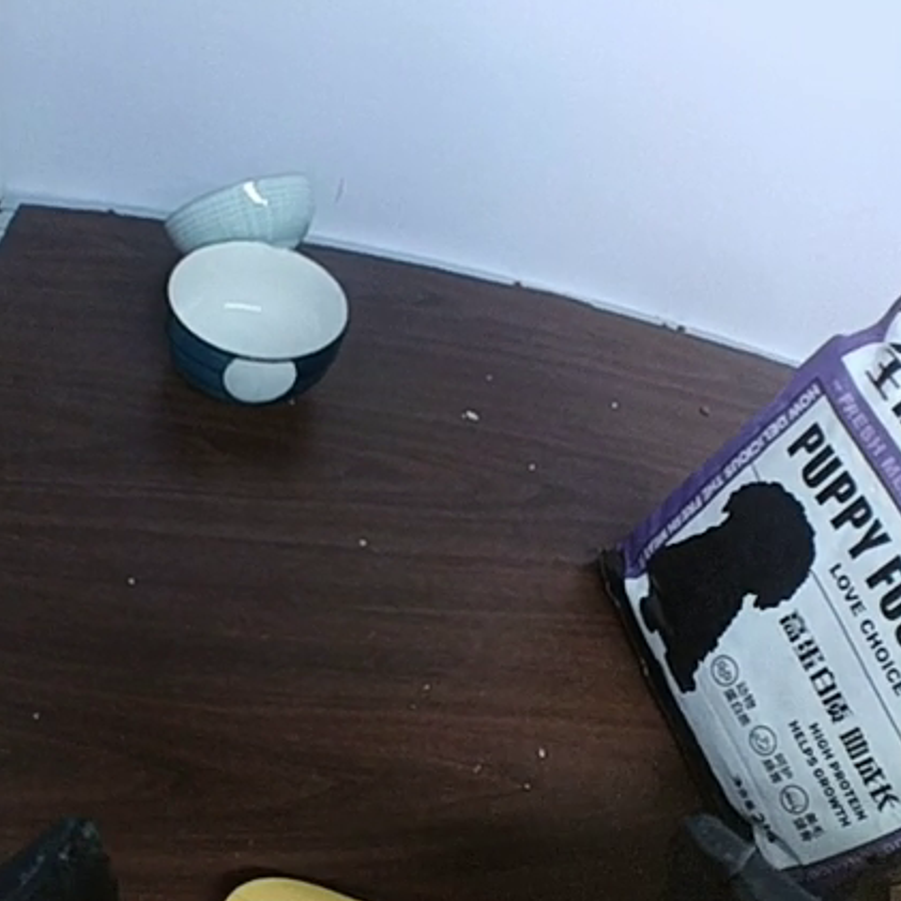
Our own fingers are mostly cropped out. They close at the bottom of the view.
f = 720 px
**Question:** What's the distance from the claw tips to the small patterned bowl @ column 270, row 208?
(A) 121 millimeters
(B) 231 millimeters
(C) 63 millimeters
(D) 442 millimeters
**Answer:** (D) 442 millimeters

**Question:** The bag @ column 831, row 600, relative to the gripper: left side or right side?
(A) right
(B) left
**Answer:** (A) right

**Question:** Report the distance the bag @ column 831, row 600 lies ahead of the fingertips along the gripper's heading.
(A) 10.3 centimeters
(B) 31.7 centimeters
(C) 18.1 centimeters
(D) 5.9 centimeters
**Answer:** (C) 18.1 centimeters

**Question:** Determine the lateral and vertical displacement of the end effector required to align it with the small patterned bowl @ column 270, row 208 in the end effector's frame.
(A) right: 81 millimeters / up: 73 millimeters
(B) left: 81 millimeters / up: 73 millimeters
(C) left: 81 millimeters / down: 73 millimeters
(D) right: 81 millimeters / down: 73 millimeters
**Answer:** (B) left: 81 millimeters / up: 73 millimeters

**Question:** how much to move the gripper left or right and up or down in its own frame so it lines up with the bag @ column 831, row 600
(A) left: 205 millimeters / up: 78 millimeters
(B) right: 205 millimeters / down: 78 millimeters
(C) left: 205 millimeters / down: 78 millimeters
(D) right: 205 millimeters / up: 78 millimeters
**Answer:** (B) right: 205 millimeters / down: 78 millimeters

